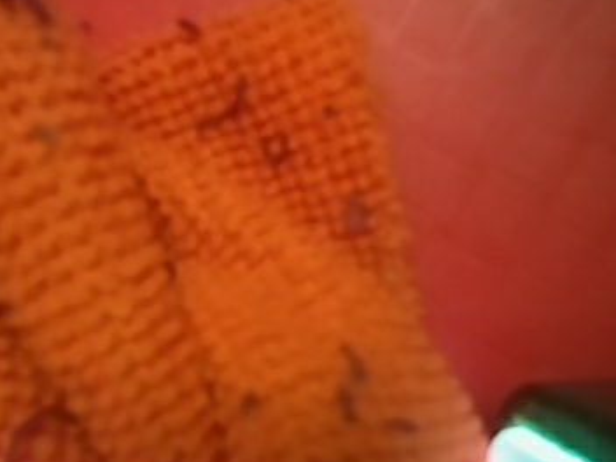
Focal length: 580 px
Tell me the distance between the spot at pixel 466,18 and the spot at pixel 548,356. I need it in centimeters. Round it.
Around 5 centimeters.

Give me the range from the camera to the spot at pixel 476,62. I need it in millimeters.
Around 81 millimeters.

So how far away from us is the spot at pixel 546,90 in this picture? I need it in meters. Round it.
Around 0.08 meters.

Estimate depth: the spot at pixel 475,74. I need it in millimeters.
Around 81 millimeters.

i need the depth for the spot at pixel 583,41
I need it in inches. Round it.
Around 3 inches.

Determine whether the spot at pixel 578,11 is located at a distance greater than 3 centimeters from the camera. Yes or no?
Yes.

